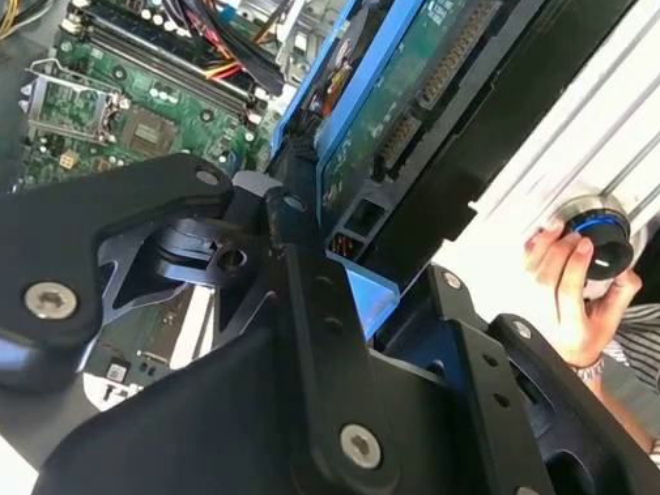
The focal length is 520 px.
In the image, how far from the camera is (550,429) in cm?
10.4

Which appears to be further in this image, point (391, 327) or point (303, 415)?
point (391, 327)

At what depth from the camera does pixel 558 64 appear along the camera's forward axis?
0.325 ft

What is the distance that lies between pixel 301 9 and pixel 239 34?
0.09 m

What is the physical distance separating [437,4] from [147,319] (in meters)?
0.40

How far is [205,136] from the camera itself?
0.43 metres

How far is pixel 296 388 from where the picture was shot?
0.07m

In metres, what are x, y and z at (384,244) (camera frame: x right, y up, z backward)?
(0.013, 0.001, -0.122)

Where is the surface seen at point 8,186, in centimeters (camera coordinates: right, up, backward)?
(-28.8, 5.5, -44.8)

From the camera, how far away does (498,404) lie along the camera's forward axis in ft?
0.28

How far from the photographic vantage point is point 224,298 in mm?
108

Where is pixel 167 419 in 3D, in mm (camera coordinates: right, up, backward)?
(-19, -21, -62)

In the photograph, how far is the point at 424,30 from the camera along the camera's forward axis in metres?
0.11

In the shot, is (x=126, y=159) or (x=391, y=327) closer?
(x=391, y=327)

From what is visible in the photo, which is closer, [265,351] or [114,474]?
[114,474]

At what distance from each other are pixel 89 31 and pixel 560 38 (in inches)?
14.70

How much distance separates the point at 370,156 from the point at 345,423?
66mm

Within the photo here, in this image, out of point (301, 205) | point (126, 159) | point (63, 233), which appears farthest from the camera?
point (126, 159)

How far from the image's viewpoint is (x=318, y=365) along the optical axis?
0.07 metres

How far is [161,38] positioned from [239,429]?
0.37 m

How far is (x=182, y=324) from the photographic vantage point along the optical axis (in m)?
0.46

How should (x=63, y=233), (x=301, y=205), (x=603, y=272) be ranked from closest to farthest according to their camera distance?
(x=63, y=233) < (x=301, y=205) < (x=603, y=272)

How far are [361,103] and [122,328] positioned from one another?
1.185 ft
